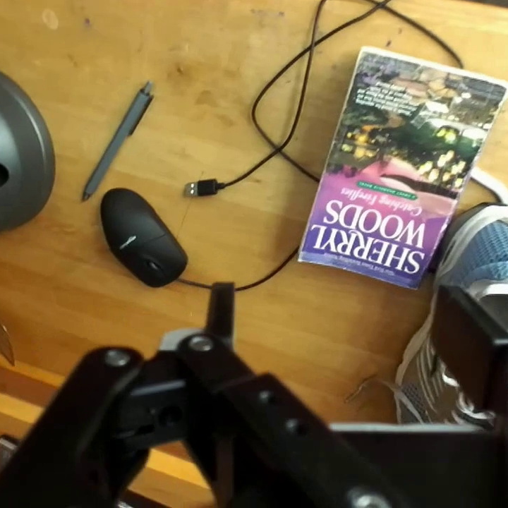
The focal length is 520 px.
Q: Cropping away the half of the image with the slim grey pen located at (x=117, y=142), which half would be kept, right or left?
1: right 2: left
A: 1
Q: To move the slim grey pen located at (x=117, y=142) to the centre of the picture, should it be slid right or left?
1: left 2: right
A: 2
Q: For someone facing the lens head-on, which arm, right or left, could reach the purple paperback book located at (x=396, y=170) without crossing their body?
1: left 2: right
A: 1
Q: To tow the purple paperback book located at (x=396, y=170) over to the blue-and-grey running shoe located at (x=499, y=243), which way should the robot drag it, right or left?
1: right 2: left
A: 1
Q: To decrease the gap between the black USB plug located at (x=205, y=188) and the blue-and-grey running shoe located at (x=499, y=243) by moving only the black USB plug located at (x=205, y=188), do I sweep it left or right in the image?
1: left 2: right
A: 2
